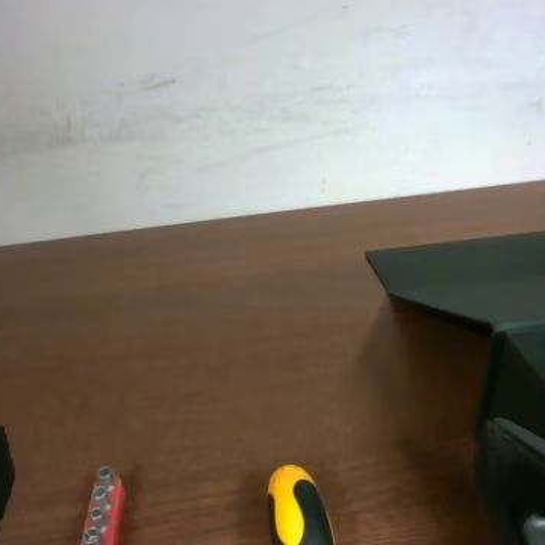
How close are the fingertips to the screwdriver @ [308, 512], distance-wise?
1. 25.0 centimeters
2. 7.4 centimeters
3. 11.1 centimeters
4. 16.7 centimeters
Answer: 4.
